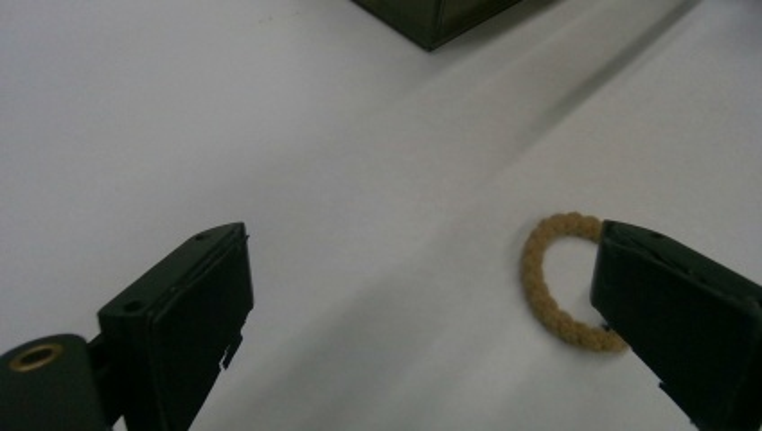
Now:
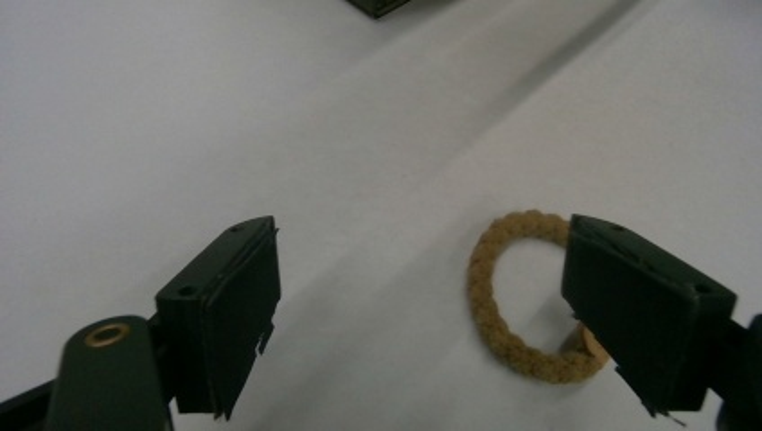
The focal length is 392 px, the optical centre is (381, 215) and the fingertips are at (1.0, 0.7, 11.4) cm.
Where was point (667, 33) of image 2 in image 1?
[684, 66]
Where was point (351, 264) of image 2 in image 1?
[405, 261]
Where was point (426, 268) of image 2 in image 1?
[485, 258]
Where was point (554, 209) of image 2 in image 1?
[591, 212]
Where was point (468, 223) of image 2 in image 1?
[517, 222]
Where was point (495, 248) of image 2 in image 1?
[544, 242]
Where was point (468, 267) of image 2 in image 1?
[522, 257]
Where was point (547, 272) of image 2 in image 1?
[587, 263]
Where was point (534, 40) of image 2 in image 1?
[567, 71]
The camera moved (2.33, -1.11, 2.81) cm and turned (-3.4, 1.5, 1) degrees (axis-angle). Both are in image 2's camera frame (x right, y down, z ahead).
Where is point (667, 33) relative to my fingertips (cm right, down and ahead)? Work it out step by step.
Match in image 1: (684, 66)
Lens distortion: small
With the camera's turn undone = (684, 66) rotated by (3.4, -1.5, -1) degrees = (672, 37)
Parallax in x = 672 - 667 = 5 px, too small to triangulate
Estimated depth ~ 21.0 cm
Right of the camera ~ 15.5 cm
Down from the camera ~ -9.9 cm
From the fingertips = (right, down, depth) - fingertips = (15.5, -9.9, 21.0) - (1.0, 0.7, 11.4) = (14.5, -10.6, 9.6) cm
Would the fingertips close on that exact spot? no
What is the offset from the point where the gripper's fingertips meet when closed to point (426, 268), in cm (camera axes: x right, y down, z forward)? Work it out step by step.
Match in image 1: (485, 258)
Lens distortion: small
With the camera's turn undone = (485, 258) rotated by (3.4, -1.5, -1) degrees = (474, 233)
Parallax in x = 474 - 426 = 48 px
Pixels from centre = 474 - 381 = 93 px
Depth = (focal length * move right - pixels from centre * move ahead) / parallax = (392 * 2.33 - 93 * 2.81) / 48 = (913.36 - 261.33) / 48 = 652.03 / 48 = 13.6 cm
Right of the camera = (x - centre x) * depth / focal length = (426 - 381) * 13.6 / 392 = 1.6 cm
Down from the camera = (y - centre y) * depth / focal length = (268 - 215) * 13.6 / 392 = 1.8 cm
From the fingertips = (right, down, depth) - fingertips = (1.6, 1.8, 13.6) - (1.0, 0.7, 11.4) = (0.6, 1.1, 2.2) cm
Would the fingertips close on that exact spot? no
